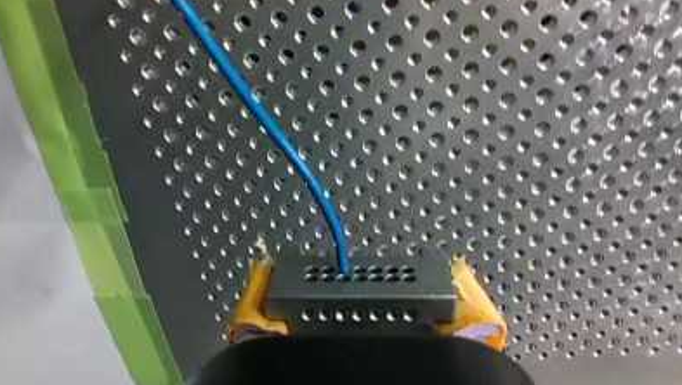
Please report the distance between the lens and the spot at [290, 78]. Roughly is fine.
The spot at [290, 78] sits about 30 centimeters away.
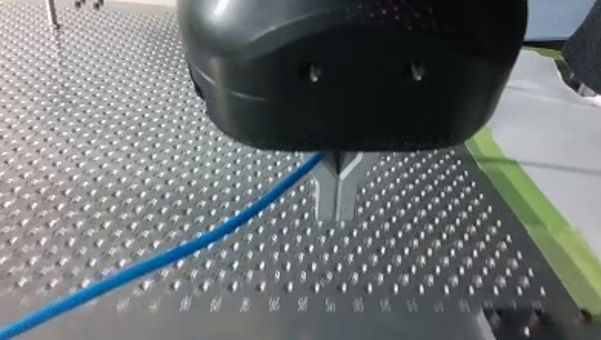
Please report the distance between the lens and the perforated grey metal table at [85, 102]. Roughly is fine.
The perforated grey metal table at [85, 102] sits about 52 centimeters away.
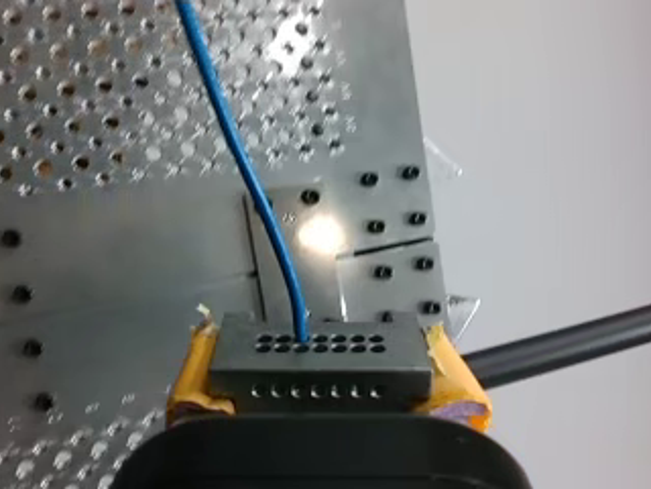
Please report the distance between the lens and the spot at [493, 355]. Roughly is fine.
The spot at [493, 355] sits about 46 centimeters away.
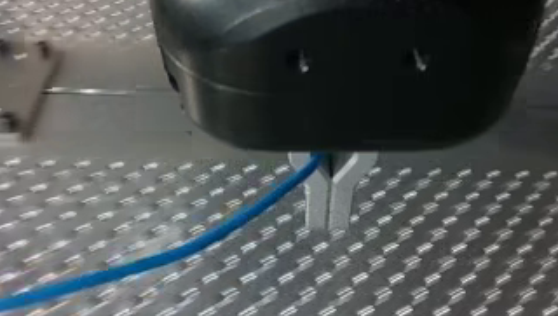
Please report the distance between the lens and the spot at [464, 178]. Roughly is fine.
The spot at [464, 178] sits about 34 centimeters away.
